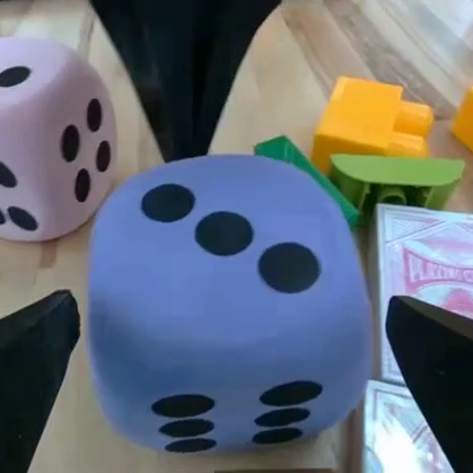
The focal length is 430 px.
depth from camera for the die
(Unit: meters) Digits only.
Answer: 0.11
